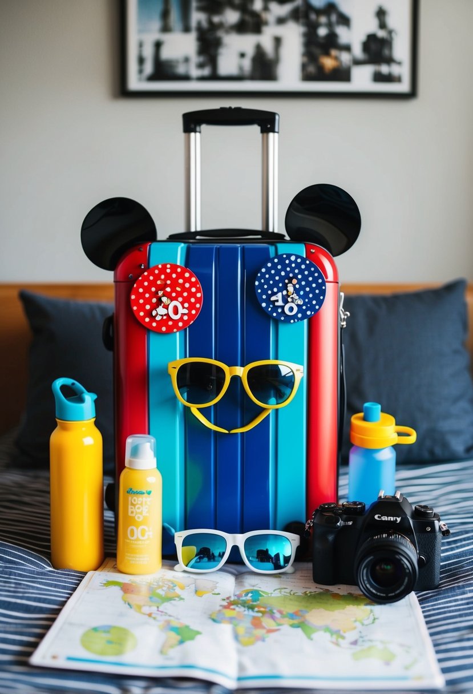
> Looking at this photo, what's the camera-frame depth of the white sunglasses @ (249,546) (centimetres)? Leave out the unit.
125
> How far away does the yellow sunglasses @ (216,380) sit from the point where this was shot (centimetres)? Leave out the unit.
125
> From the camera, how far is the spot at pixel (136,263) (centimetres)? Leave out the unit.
127
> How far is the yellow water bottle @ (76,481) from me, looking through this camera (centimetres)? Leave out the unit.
122
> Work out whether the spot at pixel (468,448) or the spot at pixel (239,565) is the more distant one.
spot at pixel (468,448)
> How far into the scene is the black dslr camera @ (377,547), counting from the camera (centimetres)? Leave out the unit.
114
